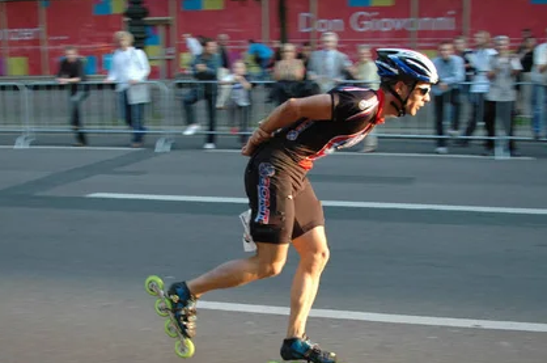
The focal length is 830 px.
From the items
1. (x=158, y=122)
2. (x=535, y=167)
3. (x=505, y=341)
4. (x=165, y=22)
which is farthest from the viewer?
(x=165, y=22)

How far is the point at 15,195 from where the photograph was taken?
32.9ft

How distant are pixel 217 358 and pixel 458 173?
726cm

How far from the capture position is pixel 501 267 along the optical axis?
678 cm

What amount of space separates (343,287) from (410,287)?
19.7 inches

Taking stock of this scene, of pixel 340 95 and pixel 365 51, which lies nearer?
pixel 340 95

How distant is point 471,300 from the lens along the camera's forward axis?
5.91 m

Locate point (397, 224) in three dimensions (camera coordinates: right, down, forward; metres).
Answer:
(1.24, 0.43, 8.32)

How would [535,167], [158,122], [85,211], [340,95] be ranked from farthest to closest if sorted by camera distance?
1. [158,122]
2. [535,167]
3. [85,211]
4. [340,95]

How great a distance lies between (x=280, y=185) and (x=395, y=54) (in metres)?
0.88

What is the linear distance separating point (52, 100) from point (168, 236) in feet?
26.1

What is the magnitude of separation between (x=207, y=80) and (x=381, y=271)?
27.8 feet

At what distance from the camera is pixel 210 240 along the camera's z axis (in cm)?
776

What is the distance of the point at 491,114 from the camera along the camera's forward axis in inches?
521

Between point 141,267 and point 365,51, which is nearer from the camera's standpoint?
point 141,267

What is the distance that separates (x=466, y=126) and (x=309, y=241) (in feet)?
32.5

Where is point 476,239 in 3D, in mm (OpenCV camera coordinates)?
(1890, 535, 7746)

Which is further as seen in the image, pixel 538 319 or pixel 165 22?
pixel 165 22

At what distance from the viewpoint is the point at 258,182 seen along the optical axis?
438 centimetres

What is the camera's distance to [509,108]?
13.1 m

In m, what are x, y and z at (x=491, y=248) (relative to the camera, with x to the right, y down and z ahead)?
(1.94, 0.59, 7.41)

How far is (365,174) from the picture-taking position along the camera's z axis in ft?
37.2

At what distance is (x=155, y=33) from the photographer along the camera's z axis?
30498mm
